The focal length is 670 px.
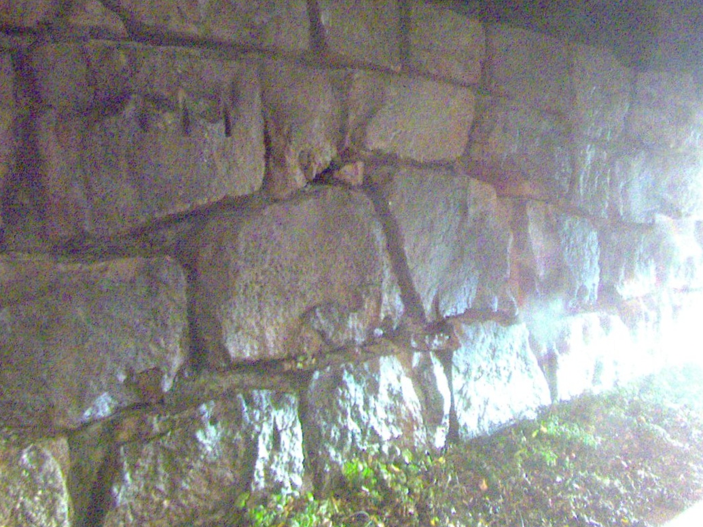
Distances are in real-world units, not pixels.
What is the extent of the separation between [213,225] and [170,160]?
0.32 metres

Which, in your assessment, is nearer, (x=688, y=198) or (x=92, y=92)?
(x=92, y=92)

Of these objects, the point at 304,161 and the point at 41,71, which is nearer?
the point at 41,71

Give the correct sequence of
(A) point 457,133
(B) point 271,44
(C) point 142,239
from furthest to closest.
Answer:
(A) point 457,133 → (B) point 271,44 → (C) point 142,239

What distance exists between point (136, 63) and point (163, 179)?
0.43 meters

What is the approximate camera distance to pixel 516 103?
13.6 feet

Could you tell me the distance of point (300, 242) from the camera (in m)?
3.02

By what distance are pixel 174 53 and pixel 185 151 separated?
1.21 ft

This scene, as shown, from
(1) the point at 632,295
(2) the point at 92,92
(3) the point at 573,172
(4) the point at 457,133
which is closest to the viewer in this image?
(2) the point at 92,92

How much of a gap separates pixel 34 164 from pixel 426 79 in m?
2.07

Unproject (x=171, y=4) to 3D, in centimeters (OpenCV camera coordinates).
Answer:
(-71, -99, 261)

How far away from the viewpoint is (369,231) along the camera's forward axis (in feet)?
10.6

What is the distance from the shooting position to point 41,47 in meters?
2.32

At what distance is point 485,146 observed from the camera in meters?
3.92

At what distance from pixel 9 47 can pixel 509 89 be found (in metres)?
2.99

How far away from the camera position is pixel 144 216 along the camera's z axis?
257 cm

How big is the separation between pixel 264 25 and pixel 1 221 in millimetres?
1334

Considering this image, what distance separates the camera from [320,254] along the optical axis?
3.07m

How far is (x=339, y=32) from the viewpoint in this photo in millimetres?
3188

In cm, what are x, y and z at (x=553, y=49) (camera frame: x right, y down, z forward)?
(137, -138, 444)

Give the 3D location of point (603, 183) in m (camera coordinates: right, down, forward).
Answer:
(1.77, -0.54, 4.70)

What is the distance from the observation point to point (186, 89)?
263 cm

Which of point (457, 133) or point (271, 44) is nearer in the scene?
point (271, 44)
